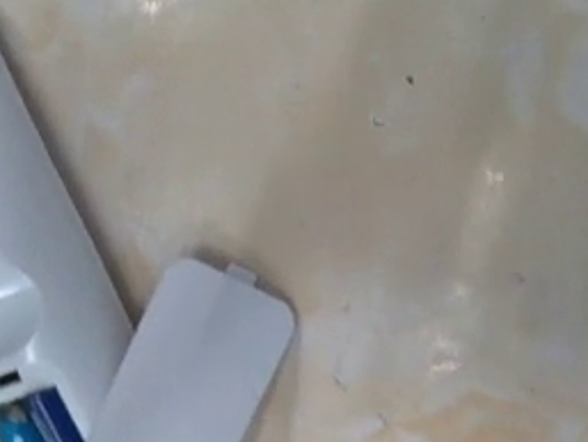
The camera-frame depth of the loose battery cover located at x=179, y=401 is 19 cm.
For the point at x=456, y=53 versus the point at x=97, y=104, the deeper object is the point at x=97, y=104.
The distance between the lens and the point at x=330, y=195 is 18 cm.
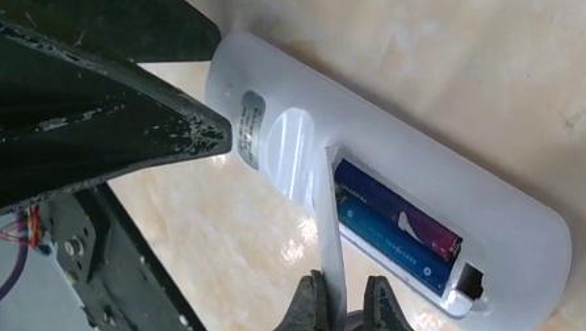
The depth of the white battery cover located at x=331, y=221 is 15 cm.
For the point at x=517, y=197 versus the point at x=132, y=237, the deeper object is the point at x=132, y=237.
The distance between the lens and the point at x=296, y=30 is 20 cm.
